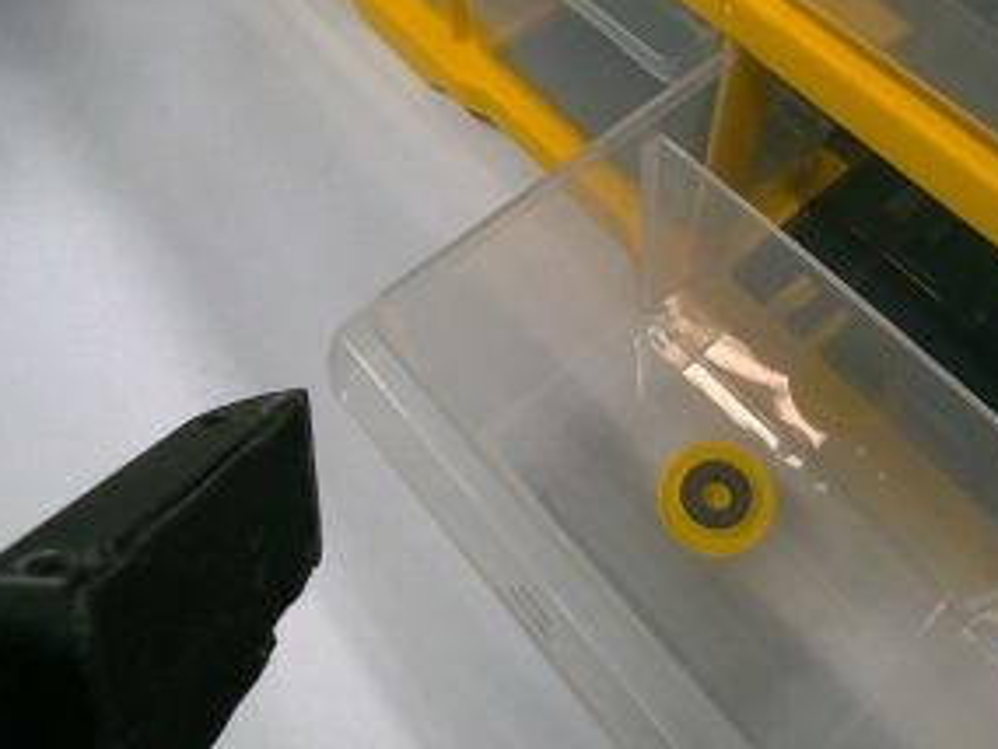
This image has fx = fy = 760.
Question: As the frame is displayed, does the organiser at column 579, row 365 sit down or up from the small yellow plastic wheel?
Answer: up

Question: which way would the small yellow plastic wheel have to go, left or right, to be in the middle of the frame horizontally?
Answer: left

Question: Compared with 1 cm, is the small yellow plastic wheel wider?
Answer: yes

